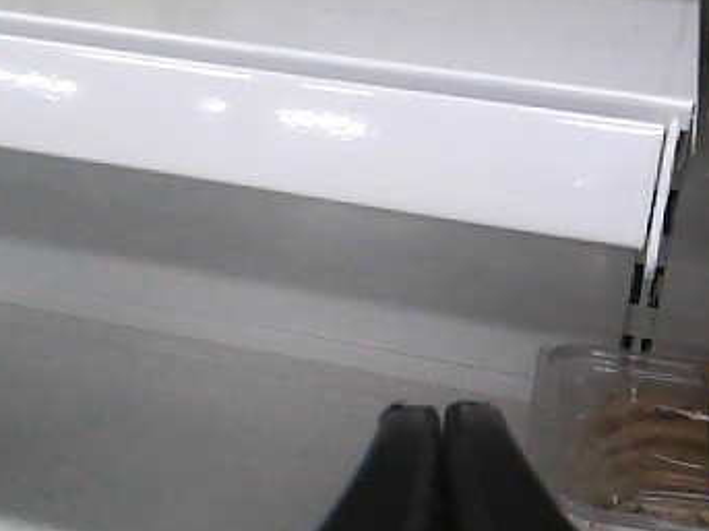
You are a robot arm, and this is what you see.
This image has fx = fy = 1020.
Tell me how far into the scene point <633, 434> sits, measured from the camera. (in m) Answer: Around 0.478 meters.
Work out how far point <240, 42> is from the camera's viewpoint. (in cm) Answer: Around 25.7 centimeters.
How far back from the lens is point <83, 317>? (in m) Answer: Around 0.756 meters.
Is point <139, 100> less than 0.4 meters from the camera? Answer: Yes.
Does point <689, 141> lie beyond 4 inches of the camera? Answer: Yes.
